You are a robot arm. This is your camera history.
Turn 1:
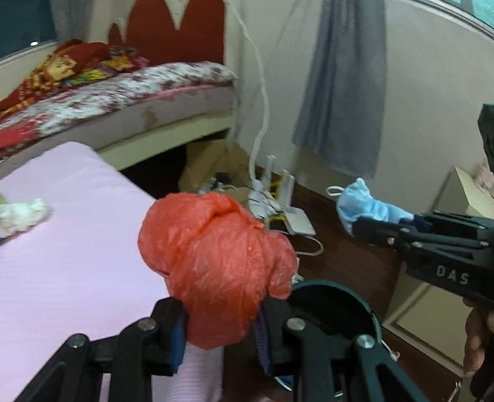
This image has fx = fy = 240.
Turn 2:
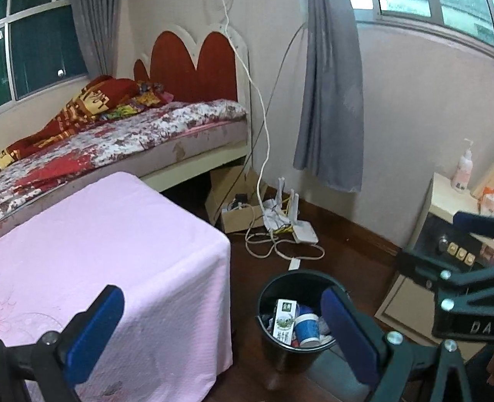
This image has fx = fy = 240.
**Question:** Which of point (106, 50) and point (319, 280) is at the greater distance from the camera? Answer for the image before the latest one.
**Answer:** point (106, 50)

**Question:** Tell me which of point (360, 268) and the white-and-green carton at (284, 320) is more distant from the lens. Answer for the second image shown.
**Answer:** point (360, 268)

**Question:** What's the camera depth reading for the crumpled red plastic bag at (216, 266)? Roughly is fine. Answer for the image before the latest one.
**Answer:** 81 mm

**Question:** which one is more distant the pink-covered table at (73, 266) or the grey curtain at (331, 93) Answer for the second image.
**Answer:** the grey curtain

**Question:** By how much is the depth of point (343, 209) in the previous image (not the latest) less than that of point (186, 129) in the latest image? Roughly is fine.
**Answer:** 803 mm

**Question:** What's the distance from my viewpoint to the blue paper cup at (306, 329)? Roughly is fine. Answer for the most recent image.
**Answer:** 527 mm

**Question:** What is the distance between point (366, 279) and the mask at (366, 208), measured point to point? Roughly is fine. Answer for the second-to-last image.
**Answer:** 719 mm

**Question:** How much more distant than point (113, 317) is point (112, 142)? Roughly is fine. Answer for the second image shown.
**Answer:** 690 mm

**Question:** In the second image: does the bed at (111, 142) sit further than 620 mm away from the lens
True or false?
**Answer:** true

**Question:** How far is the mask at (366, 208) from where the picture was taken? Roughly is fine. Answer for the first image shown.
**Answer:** 169 mm

